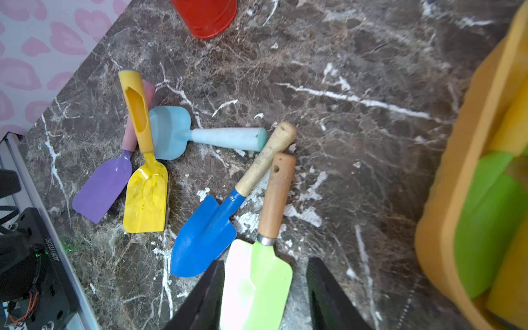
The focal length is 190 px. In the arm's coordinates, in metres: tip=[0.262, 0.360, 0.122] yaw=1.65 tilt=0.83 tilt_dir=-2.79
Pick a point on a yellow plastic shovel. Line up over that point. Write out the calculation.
Yellow plastic shovel: at (145, 203)
Spot straight below the gripper: (290, 251)
Error right in the picture ≈ -0.200 m
Error up in the picture ≈ 0.051 m
Picture right, in the arm's axes = (cos(yaw), sin(yaw)) = (cos(1.65), sin(1.65)) = (-0.079, 0.997)
Picture up, in the arm's axes = (-sin(yaw), cos(yaw)) = (-0.997, -0.079)
Move = error right × picture right + error up × picture up = -0.200 × (-0.079, 0.997) + 0.051 × (-0.997, -0.079) = (-0.035, -0.203) m
New position = tip + move = (0.262, 0.360) + (-0.035, -0.203) = (0.227, 0.157) m
Length of the move = √((-0.035)² + (-0.203)²) = 0.206 m
Lined up to begin with (within 0.02 m)? 0.206 ≥ 0.02, so no
